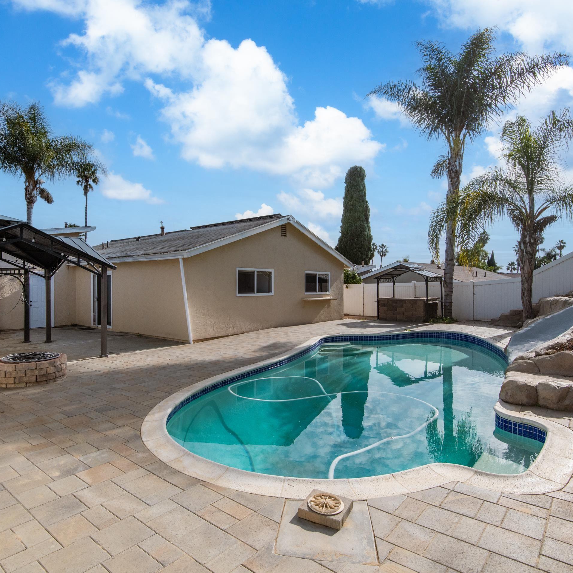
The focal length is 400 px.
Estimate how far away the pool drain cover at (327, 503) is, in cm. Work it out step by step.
Endpoints: (307, 501), (343, 507)
Physical size ≈ 24.0 cm
Size in pixels = √((343 - 307)² + (507 - 501)²) = 36 px
Distance = focal length × physical size / size in pixels = 400 × 24.0 / 36 = 266.7 cm
